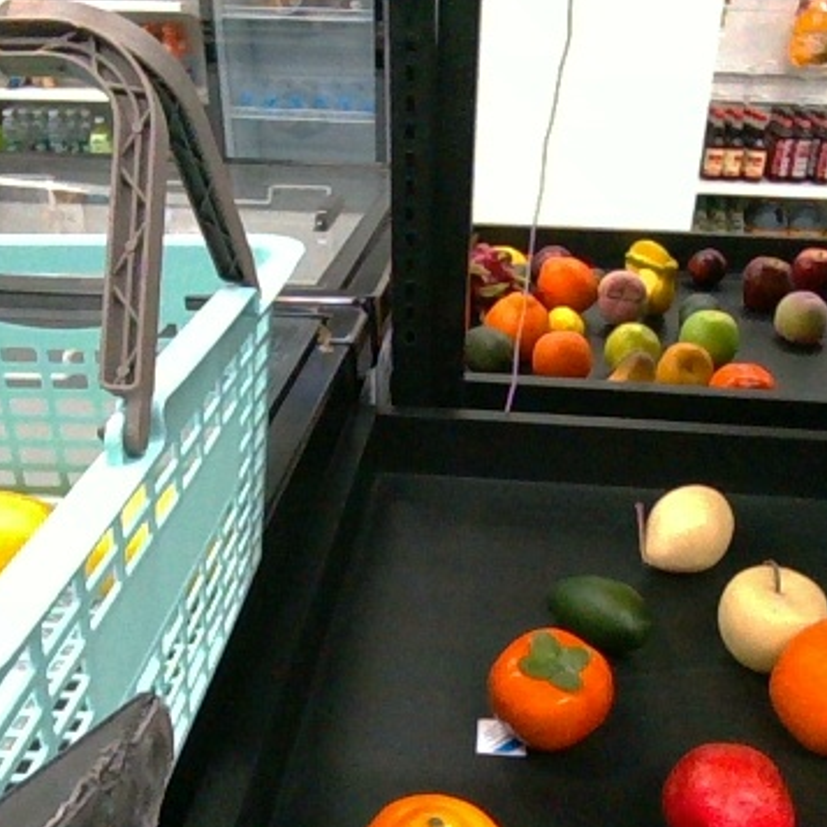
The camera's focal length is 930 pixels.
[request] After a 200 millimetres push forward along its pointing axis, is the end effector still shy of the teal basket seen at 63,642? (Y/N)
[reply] N
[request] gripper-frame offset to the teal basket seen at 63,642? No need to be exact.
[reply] Measured from the fingertips in gripper coordinates, the teal basket seen at 63,642 lies 12 centimetres to the left, 9 centimetres down and 14 centimetres forward.
